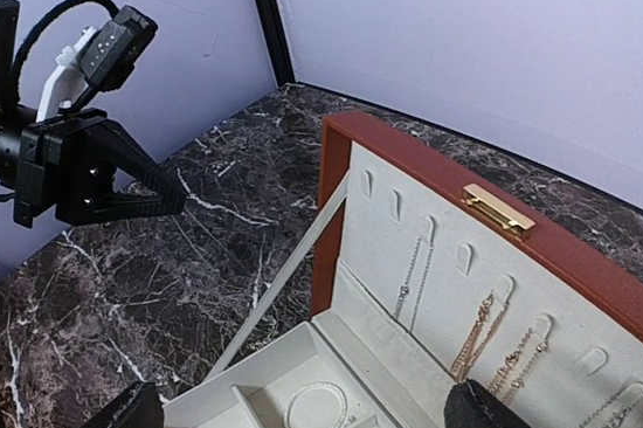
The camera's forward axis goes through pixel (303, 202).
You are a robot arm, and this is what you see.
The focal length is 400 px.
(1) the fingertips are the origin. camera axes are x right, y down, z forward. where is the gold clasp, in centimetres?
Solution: (6.8, -5.4, 5.5)
